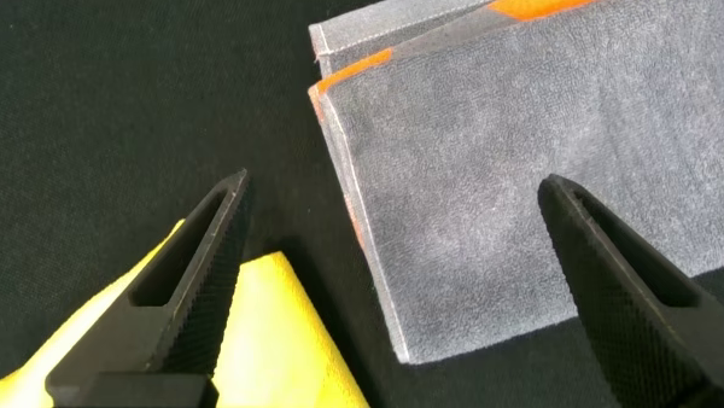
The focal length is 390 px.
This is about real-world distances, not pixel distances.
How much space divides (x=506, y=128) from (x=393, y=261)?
0.319 feet

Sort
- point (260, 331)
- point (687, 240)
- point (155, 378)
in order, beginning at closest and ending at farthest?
point (155, 378) < point (260, 331) < point (687, 240)

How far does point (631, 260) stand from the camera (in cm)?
8.7

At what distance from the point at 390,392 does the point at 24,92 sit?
0.284 metres

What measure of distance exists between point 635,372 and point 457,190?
147 millimetres

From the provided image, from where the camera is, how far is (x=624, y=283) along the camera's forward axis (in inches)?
3.17

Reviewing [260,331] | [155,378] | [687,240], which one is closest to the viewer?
[155,378]

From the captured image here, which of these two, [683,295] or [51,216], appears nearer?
[683,295]

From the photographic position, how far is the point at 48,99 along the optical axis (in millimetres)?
235

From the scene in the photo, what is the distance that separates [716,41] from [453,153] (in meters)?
0.160

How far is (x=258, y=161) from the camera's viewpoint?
0.228 meters

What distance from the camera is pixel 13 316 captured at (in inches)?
9.08

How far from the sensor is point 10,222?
0.233m

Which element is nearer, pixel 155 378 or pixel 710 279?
pixel 155 378

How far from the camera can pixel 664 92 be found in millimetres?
215

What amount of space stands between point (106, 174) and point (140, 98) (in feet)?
0.164

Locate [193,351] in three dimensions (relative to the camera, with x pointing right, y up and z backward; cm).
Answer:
(-3.4, -3.0, -7.8)

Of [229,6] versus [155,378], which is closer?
[155,378]

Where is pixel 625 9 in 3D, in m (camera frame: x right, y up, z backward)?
(0.148, 0.110, -0.215)

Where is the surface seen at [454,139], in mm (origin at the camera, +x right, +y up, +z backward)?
(52, 36, -219)

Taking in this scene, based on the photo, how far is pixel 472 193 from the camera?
0.721 feet

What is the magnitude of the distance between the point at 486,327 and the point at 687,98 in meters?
0.170

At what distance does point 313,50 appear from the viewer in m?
0.230
